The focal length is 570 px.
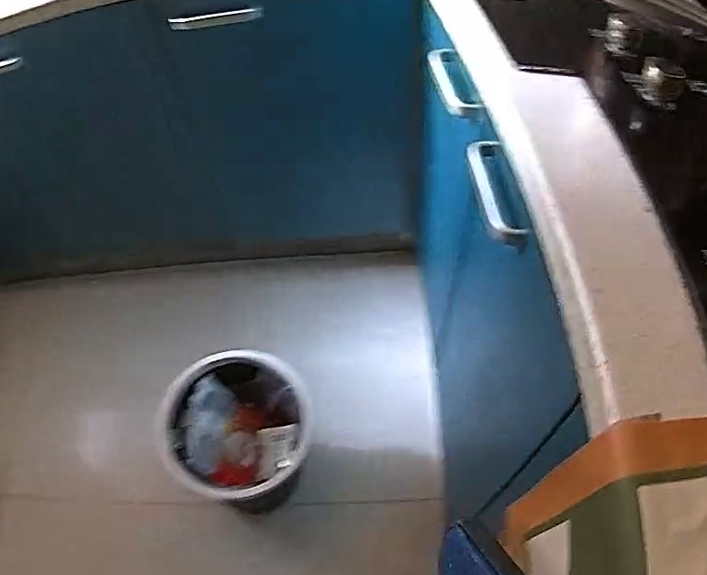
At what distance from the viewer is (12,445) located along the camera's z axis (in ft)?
3.593

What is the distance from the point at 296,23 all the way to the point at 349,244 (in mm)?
608

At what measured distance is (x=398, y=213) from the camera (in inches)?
49.25

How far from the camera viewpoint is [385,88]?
3.185ft

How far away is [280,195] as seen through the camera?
1.177 metres

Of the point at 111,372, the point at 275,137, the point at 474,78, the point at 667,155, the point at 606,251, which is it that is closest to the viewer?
the point at 606,251

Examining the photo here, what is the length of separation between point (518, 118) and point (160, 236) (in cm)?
96.2

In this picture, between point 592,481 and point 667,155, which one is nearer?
point 592,481

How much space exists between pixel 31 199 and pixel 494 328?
3.246 feet

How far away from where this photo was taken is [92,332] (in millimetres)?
1274

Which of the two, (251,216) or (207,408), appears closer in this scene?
(207,408)

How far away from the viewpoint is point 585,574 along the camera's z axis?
0.322 meters

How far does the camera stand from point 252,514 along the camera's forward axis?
103.8 centimetres

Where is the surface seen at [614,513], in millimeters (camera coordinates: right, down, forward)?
(172, 130, 311)

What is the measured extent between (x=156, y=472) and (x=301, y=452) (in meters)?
0.418

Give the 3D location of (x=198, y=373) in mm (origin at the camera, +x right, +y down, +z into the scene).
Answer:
(-257, 143, 917)

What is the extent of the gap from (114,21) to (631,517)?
92.4cm

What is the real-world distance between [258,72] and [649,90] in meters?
0.639

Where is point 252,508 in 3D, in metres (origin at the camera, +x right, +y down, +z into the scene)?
(-0.175, 0.407, 0.984)

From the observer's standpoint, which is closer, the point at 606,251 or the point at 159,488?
the point at 606,251

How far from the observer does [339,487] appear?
1.078m

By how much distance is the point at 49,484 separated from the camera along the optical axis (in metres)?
1.047

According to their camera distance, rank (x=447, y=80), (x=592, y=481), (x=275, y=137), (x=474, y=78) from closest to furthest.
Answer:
(x=592, y=481) → (x=474, y=78) → (x=447, y=80) → (x=275, y=137)
